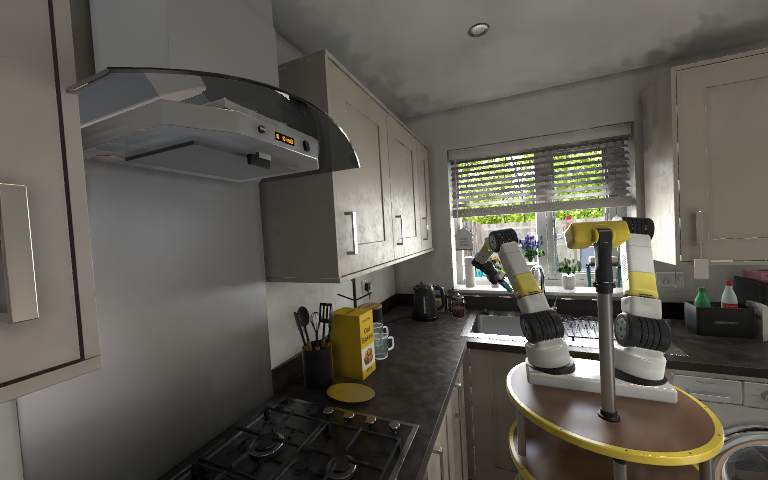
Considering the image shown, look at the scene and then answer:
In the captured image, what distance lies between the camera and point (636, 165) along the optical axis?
1.69 metres

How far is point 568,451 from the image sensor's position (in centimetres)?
105.1

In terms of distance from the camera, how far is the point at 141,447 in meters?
0.71

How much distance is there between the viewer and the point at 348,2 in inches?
42.06

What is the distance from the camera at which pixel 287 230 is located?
104.0 centimetres

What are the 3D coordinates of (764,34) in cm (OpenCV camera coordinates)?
(183.4, -99.1, 141.2)

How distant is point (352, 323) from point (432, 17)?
49.78 inches

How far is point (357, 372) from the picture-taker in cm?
117.7

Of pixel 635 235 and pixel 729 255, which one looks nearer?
pixel 635 235

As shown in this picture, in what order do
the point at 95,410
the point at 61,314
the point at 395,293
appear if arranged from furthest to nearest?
1. the point at 395,293
2. the point at 95,410
3. the point at 61,314

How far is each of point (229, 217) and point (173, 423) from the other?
592mm

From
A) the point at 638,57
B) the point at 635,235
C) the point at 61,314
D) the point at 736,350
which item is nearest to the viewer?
the point at 61,314

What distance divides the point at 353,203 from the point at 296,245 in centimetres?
25.8

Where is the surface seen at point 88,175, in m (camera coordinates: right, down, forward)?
(-0.646, -0.141, 0.640)

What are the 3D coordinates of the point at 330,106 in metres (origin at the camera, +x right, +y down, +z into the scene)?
(-0.176, -0.439, 0.962)

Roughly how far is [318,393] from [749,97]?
7.226ft

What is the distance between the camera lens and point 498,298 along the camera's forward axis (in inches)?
78.88

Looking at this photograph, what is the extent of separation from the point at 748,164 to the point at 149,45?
2.19 meters

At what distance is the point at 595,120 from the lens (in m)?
1.75

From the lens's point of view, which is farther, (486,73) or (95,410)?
(486,73)

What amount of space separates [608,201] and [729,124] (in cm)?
57.4

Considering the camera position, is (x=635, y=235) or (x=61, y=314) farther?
(x=635, y=235)

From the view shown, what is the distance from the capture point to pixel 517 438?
1053mm
